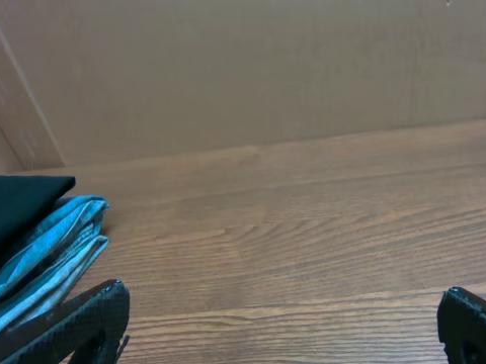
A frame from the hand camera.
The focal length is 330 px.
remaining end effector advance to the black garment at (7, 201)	211 mm.
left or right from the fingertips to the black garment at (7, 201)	Left.
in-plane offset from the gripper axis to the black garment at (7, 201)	Left by 278 mm, down by 87 mm.
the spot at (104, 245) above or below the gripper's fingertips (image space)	Above.
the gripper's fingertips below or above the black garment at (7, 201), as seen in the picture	Below.
